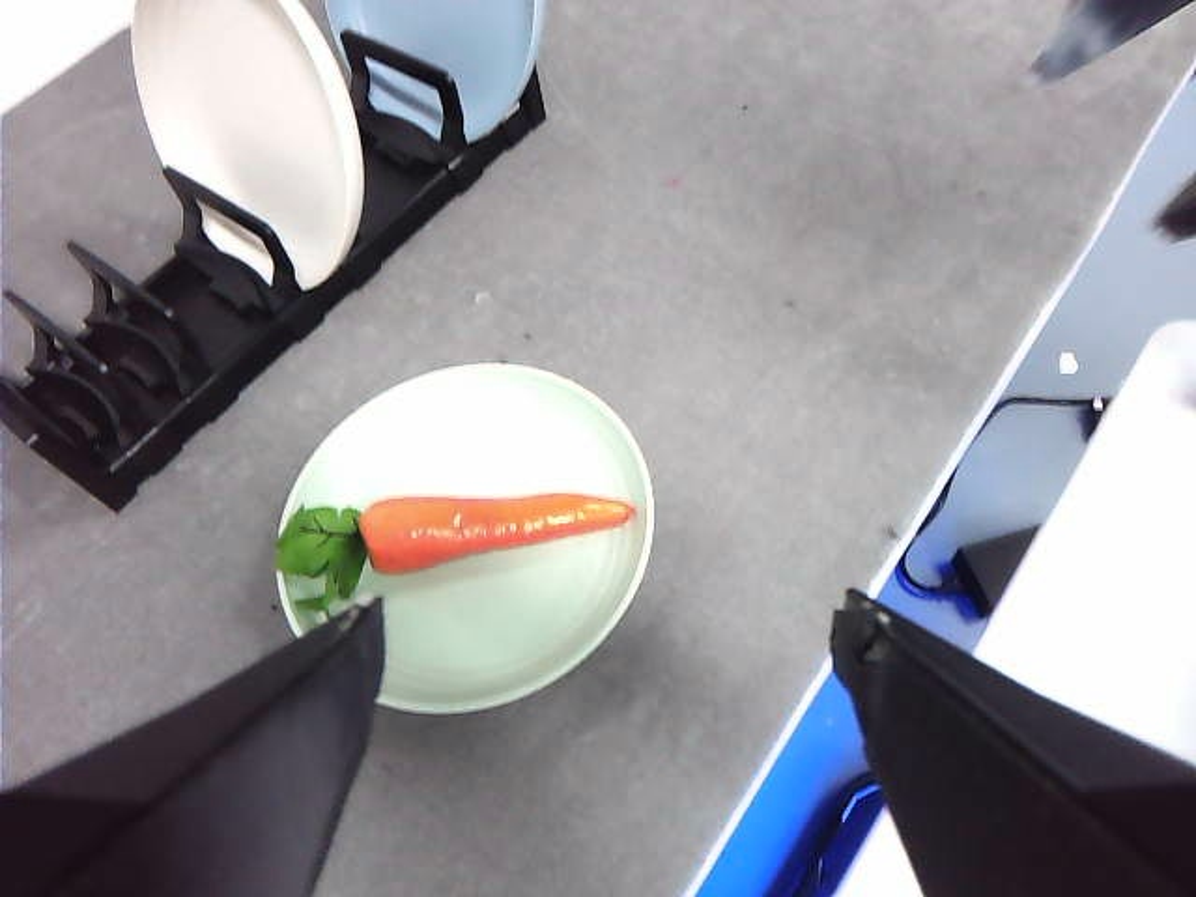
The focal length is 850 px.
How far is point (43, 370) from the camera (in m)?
0.515
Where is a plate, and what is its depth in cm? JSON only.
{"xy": [483, 626], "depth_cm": 44.0}
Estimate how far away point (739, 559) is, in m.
0.447
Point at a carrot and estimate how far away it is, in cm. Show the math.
Position in the image: (404, 533)
Edges: (275, 564), (620, 524)
Size in pixels = √((620 - 275)² + (564 - 524)²) = 347 px
Physical size ≈ 17.8 cm
Depth = focal length × physical size / size in pixels = 850 × 17.8 / 347 = 43.6 cm
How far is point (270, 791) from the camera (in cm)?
9.5
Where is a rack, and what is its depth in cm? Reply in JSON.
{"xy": [109, 400], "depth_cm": 50.4}
